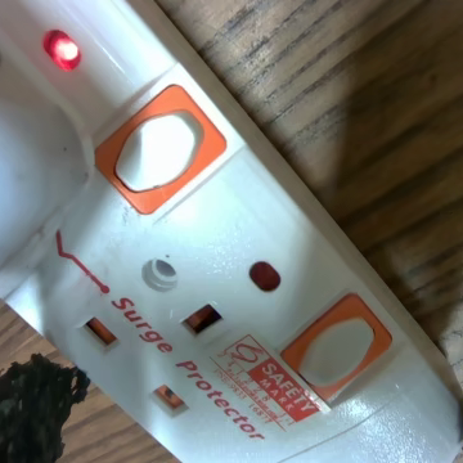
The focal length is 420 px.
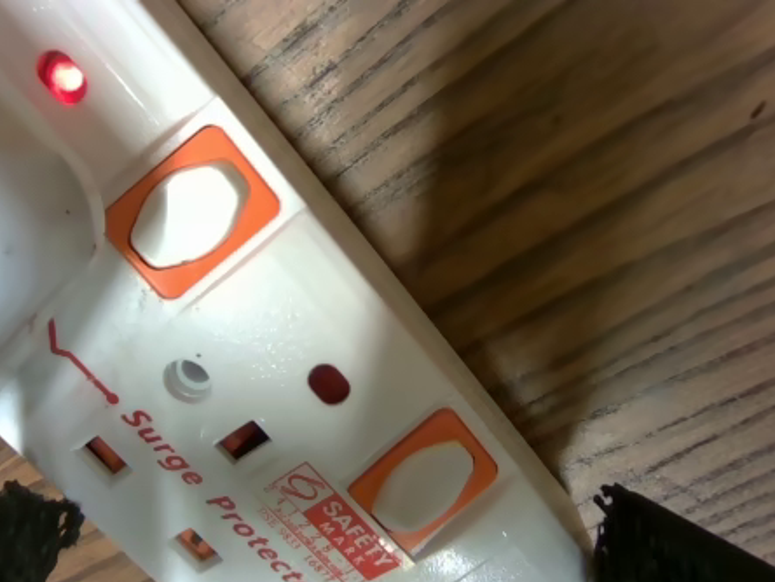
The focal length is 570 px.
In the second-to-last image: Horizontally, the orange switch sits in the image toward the right.
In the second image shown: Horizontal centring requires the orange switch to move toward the right.
